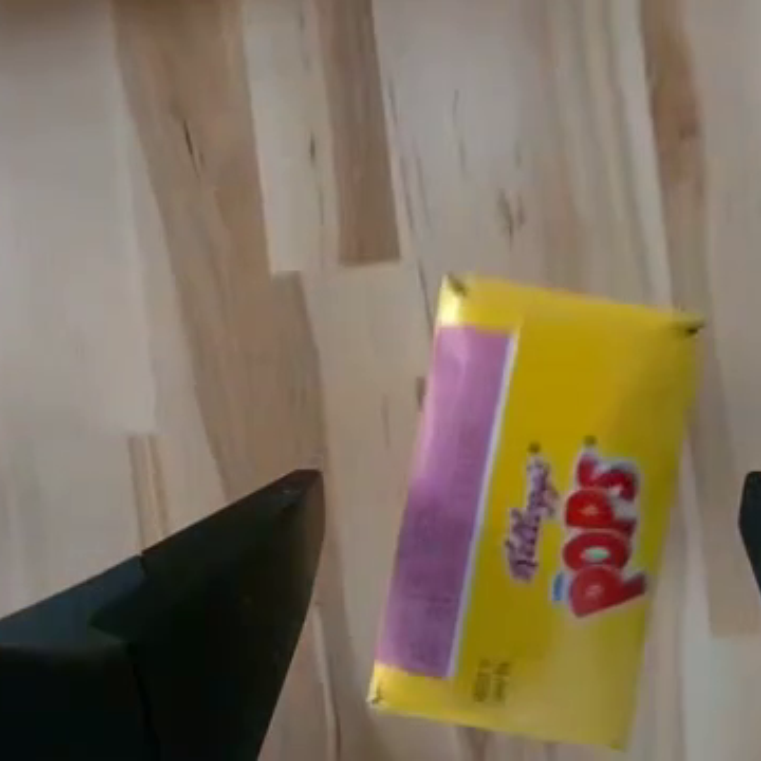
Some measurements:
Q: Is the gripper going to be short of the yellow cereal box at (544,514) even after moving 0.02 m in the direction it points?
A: No
